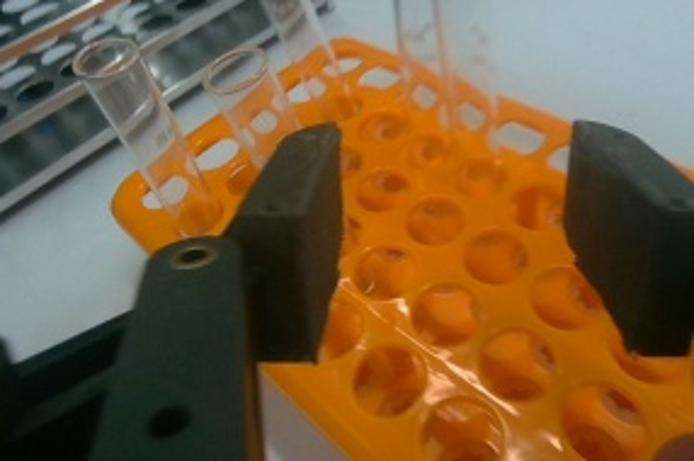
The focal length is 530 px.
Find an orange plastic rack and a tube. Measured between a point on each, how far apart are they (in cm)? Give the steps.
Orange plastic rack: pixel (476, 370), depth ≈ 12.9 cm
Tube: pixel (112, 69), depth ≈ 12.5 cm
Offset in the image plane ≈ 11.4 cm
Depth offset = 12.9 - 12.5 = 0.4 cm
Total distance = √(offset in the image plane² + depth offset²) = √(11.4² + 0.4²) = 11.4 cm
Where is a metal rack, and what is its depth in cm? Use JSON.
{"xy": [3, 122], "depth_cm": 24.3}
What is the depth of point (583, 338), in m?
0.131
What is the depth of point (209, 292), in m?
0.065
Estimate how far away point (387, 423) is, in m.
0.123
